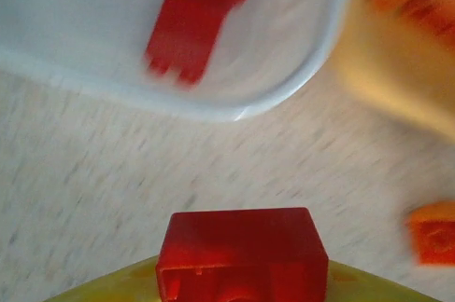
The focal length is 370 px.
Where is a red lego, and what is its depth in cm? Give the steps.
Position in the image: (243, 274)
Edge pixels: (159, 288), (325, 288)
Apparent span = 325 - 159 = 166 px
Actual span ~ 3.2 cm
Depth = focal length * actual span / apparent span = 370 * 3.2 / 166 = 7.1 cm
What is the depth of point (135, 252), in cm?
20.1
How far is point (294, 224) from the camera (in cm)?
8.3
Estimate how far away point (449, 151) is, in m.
0.234
